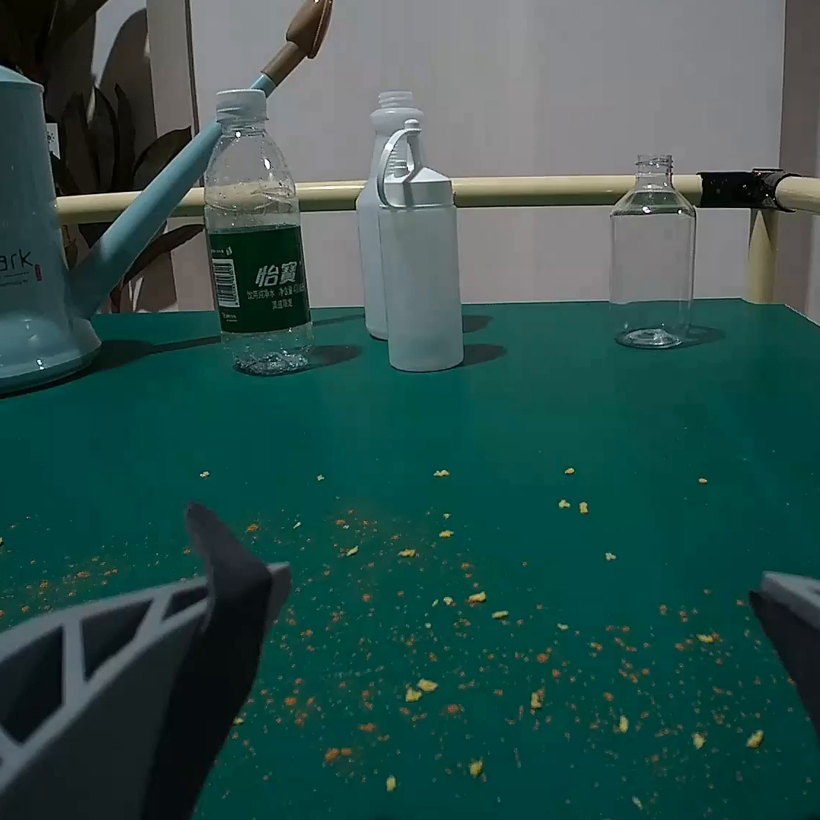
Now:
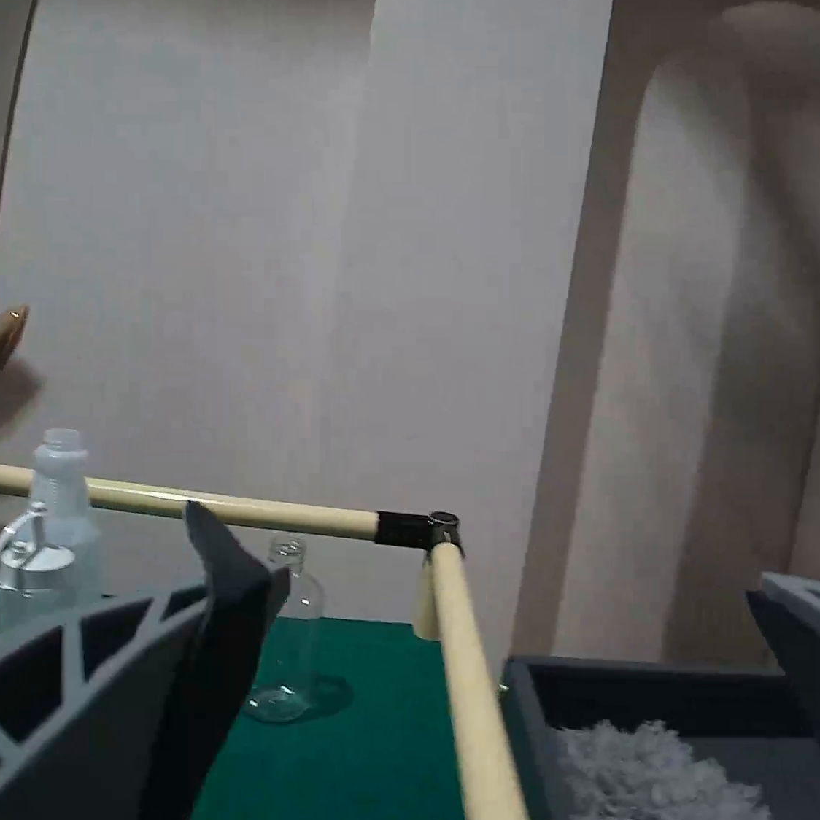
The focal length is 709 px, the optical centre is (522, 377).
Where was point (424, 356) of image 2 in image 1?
[641, 123]
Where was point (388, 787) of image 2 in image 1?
[810, 371]
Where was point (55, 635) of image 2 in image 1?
on the gripper
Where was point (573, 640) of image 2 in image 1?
hidden
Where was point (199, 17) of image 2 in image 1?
out of view
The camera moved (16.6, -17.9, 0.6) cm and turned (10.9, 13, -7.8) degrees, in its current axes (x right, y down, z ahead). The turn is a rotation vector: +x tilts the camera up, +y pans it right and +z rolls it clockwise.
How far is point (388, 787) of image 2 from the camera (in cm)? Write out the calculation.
Same point in image 1: (810, 371)
Lens distortion: too large to triangulate
Estimated depth ≈ 46.8 cm
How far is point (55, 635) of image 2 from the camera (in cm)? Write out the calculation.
Same point in image 1: it moves with the camera, so can't triangulate
Estimated depth ≈ 7.3 cm
